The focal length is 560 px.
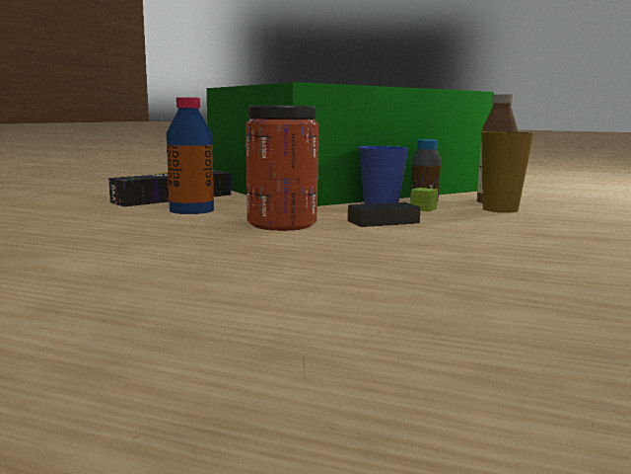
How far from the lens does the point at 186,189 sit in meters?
0.71

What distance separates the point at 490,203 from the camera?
77.1 centimetres

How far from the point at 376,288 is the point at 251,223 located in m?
0.25

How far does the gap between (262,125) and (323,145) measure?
0.633ft

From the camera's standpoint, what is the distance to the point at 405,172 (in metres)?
0.88

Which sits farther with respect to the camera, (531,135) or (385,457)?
(531,135)

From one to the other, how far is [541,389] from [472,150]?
72.8cm

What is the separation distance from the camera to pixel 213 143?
38.65 inches

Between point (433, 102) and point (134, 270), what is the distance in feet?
1.92

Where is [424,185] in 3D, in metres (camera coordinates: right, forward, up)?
(0.165, 0.841, 0.078)

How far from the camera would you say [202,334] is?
0.34m

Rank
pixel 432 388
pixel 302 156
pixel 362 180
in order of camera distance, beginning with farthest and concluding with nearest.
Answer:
pixel 362 180 → pixel 302 156 → pixel 432 388

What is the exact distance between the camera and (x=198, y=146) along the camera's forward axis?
0.71 metres

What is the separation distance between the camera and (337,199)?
814 mm

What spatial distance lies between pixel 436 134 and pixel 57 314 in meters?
0.68

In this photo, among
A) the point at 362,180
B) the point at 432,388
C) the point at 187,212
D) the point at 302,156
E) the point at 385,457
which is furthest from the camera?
the point at 362,180

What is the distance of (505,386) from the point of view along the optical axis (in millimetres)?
277

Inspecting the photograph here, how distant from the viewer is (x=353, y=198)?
2.722 ft

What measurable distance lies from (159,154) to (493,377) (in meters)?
1.52

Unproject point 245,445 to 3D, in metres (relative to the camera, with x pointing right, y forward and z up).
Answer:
(-0.029, 0.225, -0.085)

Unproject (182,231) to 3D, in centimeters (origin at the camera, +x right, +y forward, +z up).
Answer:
(-14.8, 61.9, 0.6)

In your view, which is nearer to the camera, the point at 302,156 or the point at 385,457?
the point at 385,457
